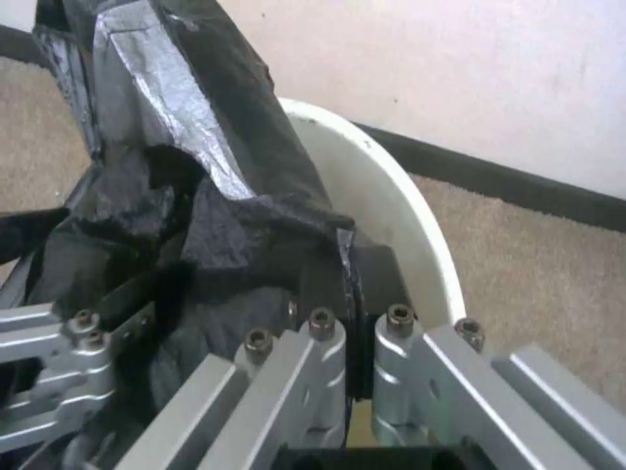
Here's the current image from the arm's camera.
From the camera's viewpoint, the closer of the surface at (606, 184) and the surface at (334, 176) is the surface at (334, 176).
Between the surface at (586, 234) and the surface at (370, 197), the distance is 0.51 m.
Taking depth into account, the surface at (606, 184) and the surface at (334, 176) are 0.50 m apart.
